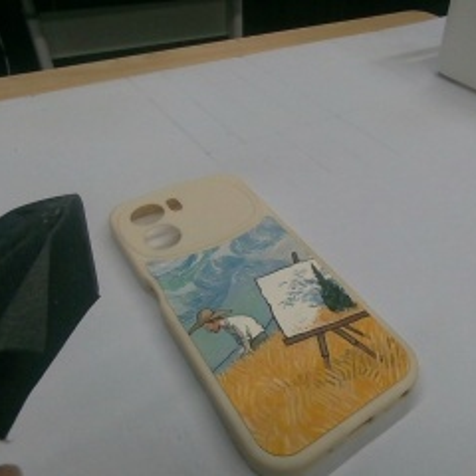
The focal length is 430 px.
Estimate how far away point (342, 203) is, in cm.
34.3
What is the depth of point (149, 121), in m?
0.41
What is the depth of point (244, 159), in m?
0.38
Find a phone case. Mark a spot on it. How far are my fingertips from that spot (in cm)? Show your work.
Where the fingertips would meet: at (306, 219), depth ≈ 10.8 cm
Phone case: at (304, 365), depth ≈ 21.9 cm
Forward = object depth - fingertip depth = 21.9 - 10.8 = 11.1 cm
Right of the fingertips ≈ 0.4 cm
Down from the fingertips ≈ 6.9 cm
Straight-line distance = √(forward² + right² + down²) = √(11.1² + 0.4² + 6.9²) = 13.1 cm
